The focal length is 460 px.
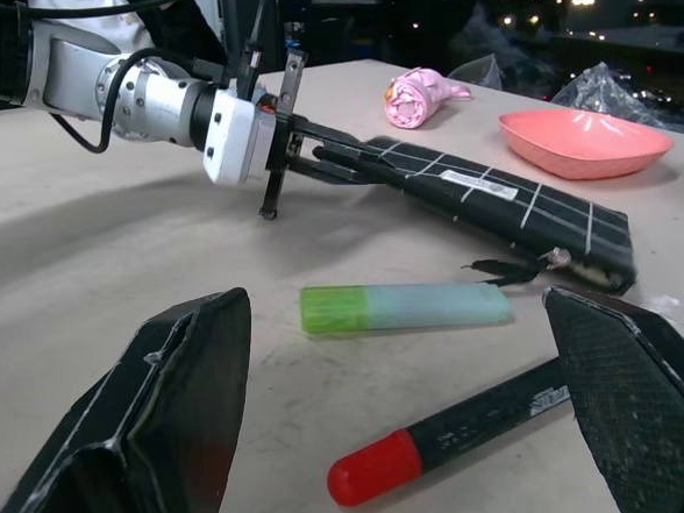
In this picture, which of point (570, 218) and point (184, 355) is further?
point (570, 218)

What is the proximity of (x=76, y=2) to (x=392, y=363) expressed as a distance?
97.9 cm

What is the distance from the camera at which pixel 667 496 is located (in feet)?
0.207

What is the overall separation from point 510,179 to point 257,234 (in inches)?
7.33

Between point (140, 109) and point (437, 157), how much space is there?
209mm

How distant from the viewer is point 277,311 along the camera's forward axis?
0.262 m

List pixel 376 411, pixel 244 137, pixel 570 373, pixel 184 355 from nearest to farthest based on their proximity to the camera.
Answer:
pixel 184 355, pixel 570 373, pixel 376 411, pixel 244 137

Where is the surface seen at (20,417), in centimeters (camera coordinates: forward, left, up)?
(20.1, 14.2, -7.1)

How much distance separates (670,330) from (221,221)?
0.310 m

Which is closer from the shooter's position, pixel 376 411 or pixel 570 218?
pixel 376 411

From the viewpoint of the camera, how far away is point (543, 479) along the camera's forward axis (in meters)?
0.178

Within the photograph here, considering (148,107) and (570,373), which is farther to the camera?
(148,107)

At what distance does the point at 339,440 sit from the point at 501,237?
6.60 inches

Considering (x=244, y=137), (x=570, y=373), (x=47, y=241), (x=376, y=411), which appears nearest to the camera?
(x=570, y=373)

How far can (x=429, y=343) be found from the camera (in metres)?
0.242

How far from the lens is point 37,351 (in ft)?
0.766

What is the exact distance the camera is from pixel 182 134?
0.306 meters

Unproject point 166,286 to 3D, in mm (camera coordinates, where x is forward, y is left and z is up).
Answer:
(280, 107, -19)

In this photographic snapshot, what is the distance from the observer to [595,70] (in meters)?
0.852

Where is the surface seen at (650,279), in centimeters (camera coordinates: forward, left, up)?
(29.1, -19.8, -1.5)

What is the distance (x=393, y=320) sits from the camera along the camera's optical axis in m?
0.245

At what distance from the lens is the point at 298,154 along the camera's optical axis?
0.310 metres

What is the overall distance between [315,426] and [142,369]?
0.147m
